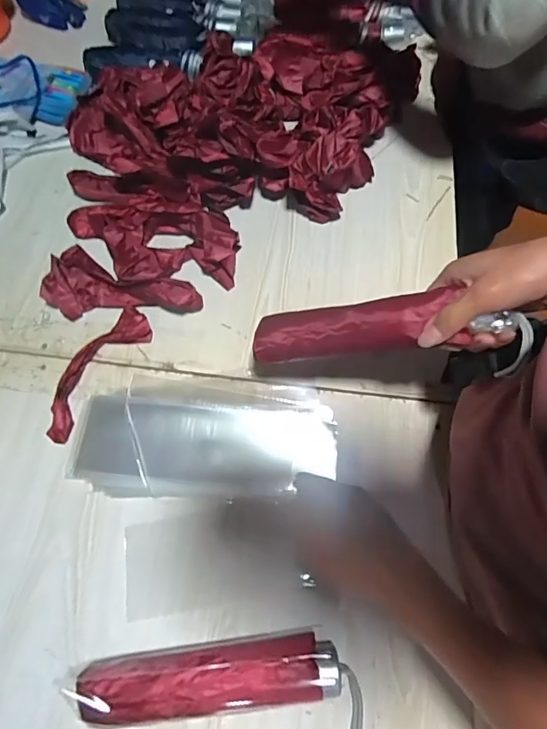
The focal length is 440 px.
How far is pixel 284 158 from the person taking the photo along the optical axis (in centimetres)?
57.8

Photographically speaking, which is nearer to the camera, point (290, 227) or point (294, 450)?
point (294, 450)

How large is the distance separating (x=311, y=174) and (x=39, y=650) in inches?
24.69

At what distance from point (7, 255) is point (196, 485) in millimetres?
426

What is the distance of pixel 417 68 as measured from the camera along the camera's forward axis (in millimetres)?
655

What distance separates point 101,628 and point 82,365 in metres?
0.289

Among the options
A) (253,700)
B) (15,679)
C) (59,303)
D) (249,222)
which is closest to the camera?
(253,700)

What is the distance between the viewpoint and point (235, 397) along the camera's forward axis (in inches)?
21.75

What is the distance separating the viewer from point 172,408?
540 mm

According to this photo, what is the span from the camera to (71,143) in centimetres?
68.1

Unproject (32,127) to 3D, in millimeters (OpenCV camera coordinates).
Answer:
(-386, -383, 691)

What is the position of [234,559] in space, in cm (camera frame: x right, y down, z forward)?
(-4.2, 21.0, 50.0)

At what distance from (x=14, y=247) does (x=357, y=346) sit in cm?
51.7

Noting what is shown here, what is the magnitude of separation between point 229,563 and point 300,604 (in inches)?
3.34

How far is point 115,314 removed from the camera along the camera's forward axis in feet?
1.951

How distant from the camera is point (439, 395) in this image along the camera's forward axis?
0.544 meters

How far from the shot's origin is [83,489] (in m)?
0.520

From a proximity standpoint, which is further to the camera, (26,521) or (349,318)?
(26,521)

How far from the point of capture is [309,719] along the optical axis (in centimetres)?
44.7

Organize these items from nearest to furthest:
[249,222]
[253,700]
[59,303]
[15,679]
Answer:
1. [253,700]
2. [15,679]
3. [59,303]
4. [249,222]

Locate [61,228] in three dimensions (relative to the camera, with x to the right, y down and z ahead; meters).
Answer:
(-0.305, -0.197, 0.629)

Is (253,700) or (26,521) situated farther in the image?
(26,521)

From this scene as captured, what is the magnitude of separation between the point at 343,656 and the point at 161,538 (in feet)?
0.721
